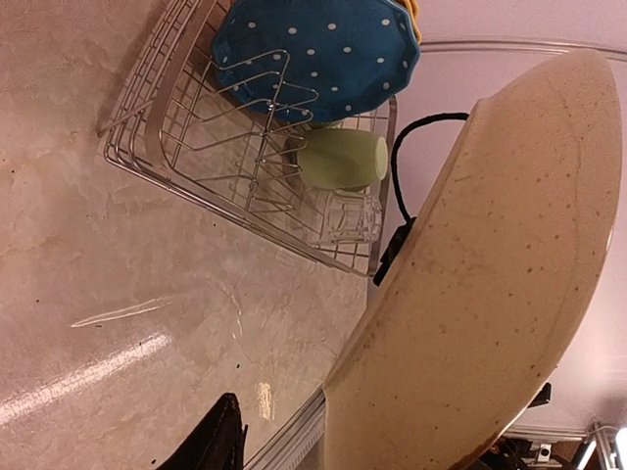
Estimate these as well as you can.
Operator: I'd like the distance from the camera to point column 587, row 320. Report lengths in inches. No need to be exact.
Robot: roughly 26 in
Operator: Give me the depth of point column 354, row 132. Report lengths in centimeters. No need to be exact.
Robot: roughly 42 cm
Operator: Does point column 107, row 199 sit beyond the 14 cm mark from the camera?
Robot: yep
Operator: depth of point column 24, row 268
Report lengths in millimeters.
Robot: roughly 175 mm
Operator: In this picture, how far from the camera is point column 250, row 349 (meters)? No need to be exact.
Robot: roughly 0.42 m
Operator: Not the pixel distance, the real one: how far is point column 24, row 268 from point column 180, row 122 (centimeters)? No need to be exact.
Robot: roughly 19 cm
